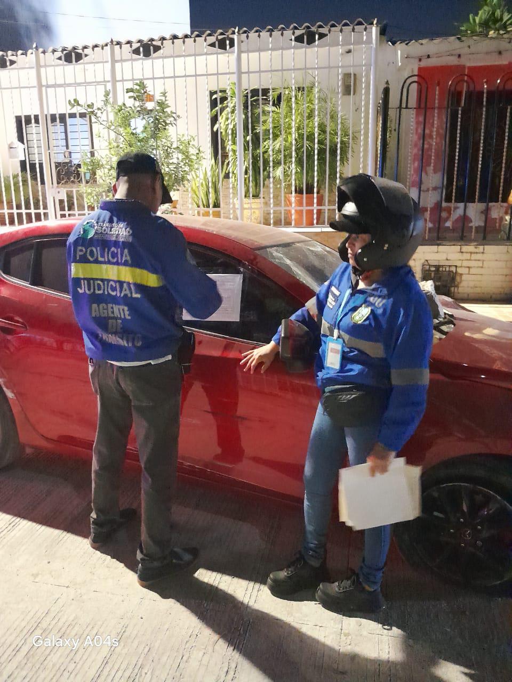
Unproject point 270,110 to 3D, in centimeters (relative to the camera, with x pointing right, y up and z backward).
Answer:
(19, 303, -678)

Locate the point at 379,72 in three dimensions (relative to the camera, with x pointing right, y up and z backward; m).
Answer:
(2.03, 4.42, -8.52)

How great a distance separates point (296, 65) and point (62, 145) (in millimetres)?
4678

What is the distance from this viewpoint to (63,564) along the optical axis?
2443 mm

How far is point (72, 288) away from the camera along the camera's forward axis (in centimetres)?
214

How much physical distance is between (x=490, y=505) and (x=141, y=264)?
1.70m

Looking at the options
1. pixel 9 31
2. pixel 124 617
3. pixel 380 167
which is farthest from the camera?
pixel 9 31

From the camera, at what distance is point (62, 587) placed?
2299 mm

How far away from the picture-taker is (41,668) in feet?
6.26

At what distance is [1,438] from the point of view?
3070 millimetres

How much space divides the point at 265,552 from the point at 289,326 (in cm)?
118

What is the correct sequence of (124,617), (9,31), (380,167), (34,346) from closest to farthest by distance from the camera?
(124,617), (34,346), (380,167), (9,31)

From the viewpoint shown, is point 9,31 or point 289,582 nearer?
point 289,582

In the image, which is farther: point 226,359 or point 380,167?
point 380,167

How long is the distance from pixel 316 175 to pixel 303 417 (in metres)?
5.85

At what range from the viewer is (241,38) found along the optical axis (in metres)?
7.09

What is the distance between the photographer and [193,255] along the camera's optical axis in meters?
2.54

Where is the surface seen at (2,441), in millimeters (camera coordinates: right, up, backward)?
(-1504, -601, -3072)

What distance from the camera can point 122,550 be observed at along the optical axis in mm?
2553

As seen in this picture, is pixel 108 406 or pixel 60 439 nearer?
pixel 108 406

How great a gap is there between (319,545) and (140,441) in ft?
2.89

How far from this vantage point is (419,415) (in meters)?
1.80

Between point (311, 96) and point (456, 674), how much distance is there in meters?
7.85
